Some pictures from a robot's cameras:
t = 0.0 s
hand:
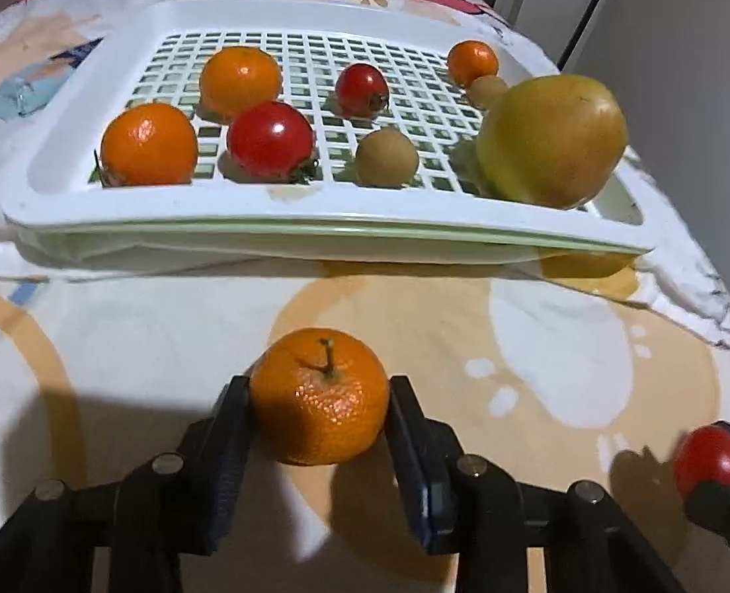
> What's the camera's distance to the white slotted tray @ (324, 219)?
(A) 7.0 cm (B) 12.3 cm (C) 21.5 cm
B
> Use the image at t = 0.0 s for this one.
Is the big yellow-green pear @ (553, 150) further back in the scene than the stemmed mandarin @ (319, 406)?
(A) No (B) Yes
B
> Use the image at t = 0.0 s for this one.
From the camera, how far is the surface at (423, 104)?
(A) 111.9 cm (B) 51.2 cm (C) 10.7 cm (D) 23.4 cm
D
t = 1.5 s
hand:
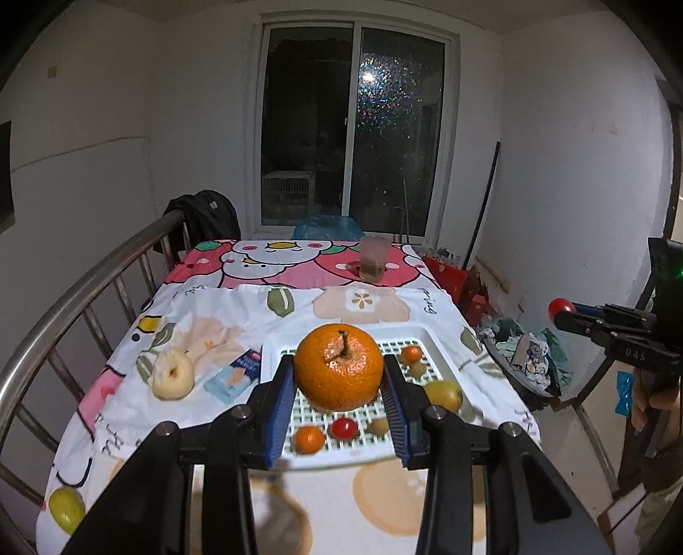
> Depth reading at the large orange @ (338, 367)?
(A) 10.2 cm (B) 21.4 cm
A
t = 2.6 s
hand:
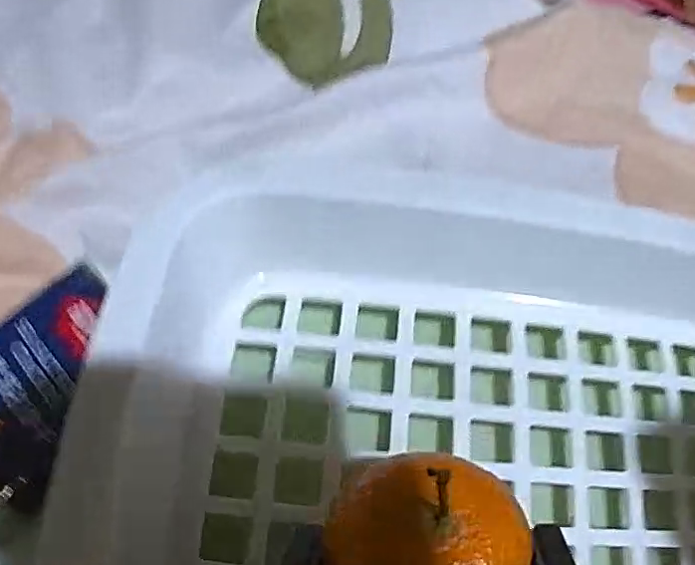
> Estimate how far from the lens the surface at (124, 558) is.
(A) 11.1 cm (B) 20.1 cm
A
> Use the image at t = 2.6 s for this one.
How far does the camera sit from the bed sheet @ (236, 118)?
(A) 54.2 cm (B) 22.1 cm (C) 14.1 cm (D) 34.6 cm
B
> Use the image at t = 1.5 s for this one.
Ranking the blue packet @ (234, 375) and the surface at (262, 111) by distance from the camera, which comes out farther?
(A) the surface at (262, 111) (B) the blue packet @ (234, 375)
A
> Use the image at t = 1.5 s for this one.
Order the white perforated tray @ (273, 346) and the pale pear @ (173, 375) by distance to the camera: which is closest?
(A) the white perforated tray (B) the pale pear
B
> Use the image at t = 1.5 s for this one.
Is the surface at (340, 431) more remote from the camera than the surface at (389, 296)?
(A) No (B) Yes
A
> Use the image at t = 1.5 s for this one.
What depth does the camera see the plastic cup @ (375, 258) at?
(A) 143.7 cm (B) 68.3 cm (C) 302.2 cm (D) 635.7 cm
B
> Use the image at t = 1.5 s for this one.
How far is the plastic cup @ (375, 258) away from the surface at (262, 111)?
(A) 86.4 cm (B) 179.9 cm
B
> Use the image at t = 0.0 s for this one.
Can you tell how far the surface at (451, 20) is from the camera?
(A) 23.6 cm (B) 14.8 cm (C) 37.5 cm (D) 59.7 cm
C
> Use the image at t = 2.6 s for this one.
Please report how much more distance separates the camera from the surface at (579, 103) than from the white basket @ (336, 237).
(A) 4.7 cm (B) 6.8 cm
B
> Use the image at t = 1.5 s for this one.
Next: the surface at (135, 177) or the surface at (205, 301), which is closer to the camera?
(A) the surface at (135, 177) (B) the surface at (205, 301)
B
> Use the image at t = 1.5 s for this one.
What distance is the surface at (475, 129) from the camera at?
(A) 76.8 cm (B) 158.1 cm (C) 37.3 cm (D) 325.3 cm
B
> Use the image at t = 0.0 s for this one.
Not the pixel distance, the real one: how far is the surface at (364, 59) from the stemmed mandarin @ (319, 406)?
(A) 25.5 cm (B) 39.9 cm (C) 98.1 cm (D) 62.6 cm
A
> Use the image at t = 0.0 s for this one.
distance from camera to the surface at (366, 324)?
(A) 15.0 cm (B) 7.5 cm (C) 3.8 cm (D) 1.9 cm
A
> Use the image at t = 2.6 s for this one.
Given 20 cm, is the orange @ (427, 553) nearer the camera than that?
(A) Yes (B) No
A
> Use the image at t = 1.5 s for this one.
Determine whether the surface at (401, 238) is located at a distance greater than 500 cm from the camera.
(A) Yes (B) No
B
